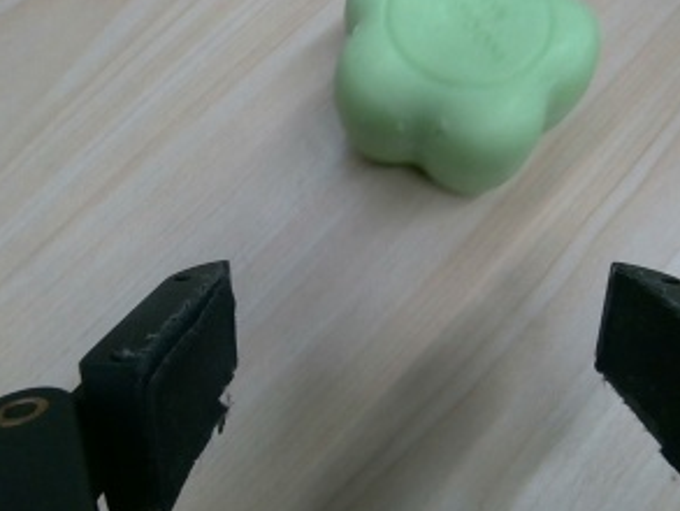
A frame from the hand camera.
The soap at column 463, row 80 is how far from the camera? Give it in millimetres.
110 mm
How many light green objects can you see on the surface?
One
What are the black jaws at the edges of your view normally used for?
Gripping and picking up objects
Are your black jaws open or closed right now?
Open
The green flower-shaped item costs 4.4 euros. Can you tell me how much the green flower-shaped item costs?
It costs 4.4 euros.
